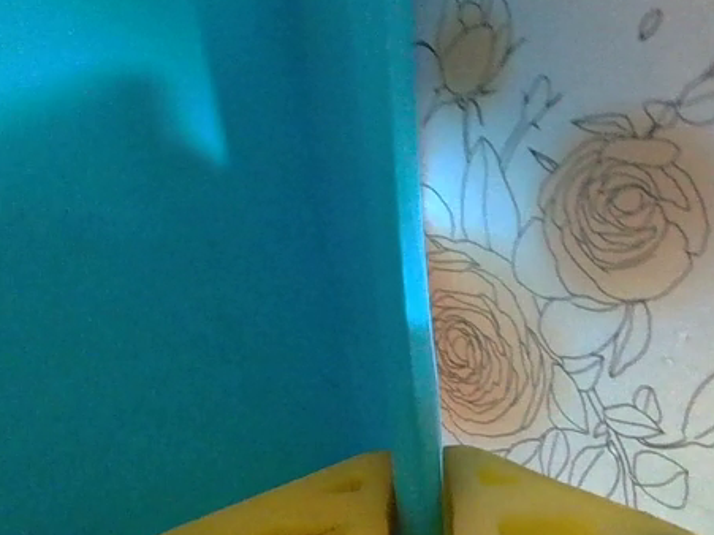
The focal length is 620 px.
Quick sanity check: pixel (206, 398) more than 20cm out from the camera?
nope
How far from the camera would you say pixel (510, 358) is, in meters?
About 0.113m from the camera.
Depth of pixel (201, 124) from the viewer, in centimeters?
That's 11.4cm.
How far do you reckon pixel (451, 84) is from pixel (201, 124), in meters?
roughly 0.046m
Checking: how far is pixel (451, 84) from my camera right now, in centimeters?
Maybe 11.0cm.
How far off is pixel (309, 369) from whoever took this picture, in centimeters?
Estimated at 11.7cm.
